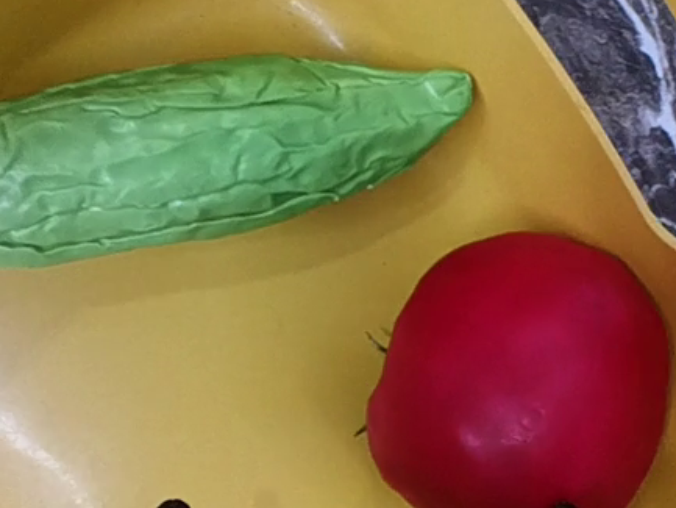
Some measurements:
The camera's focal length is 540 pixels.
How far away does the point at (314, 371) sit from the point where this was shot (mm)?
approximately 147 mm
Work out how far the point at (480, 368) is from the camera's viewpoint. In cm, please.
approximately 10 cm
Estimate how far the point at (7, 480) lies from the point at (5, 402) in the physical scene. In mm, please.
approximately 26 mm
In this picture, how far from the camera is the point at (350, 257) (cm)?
approximately 14 cm
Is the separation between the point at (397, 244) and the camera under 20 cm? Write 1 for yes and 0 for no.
1
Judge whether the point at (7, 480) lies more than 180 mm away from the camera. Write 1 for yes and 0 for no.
0
